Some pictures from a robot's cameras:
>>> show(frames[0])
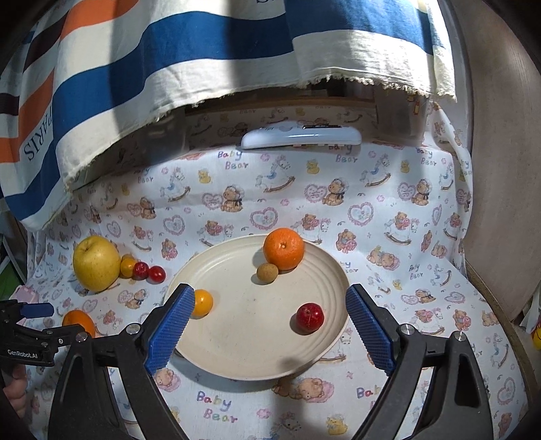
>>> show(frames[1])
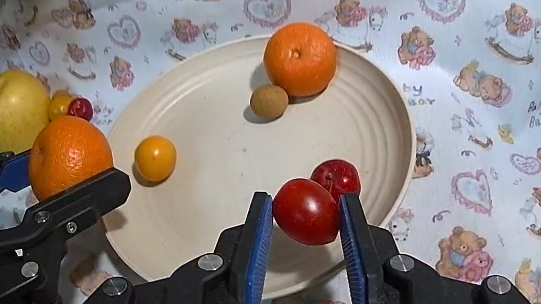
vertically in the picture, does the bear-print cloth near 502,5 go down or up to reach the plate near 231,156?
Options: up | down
down
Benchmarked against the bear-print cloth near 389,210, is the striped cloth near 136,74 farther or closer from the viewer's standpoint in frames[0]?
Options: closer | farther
closer
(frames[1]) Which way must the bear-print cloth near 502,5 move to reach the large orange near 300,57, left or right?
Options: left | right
left
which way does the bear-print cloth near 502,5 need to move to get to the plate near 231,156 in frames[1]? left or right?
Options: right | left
left
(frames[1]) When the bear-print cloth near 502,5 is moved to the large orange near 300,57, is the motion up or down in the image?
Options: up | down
down
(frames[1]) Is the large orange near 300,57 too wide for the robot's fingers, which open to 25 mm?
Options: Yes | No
Yes
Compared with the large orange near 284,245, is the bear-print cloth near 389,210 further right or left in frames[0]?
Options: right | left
right
